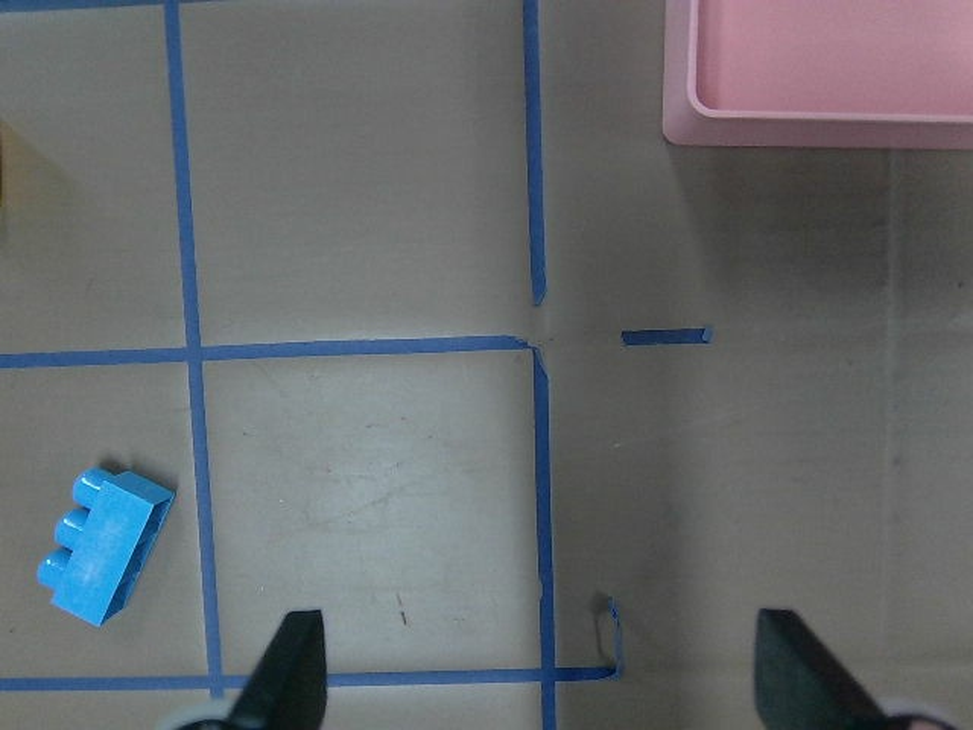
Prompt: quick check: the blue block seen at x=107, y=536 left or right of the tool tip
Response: The answer is left.

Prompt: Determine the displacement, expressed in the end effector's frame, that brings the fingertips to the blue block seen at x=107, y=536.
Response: The gripper should go 27.1 cm left, 8.9 cm down and 29.9 cm forward.

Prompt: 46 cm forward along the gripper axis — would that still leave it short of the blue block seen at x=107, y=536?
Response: No.

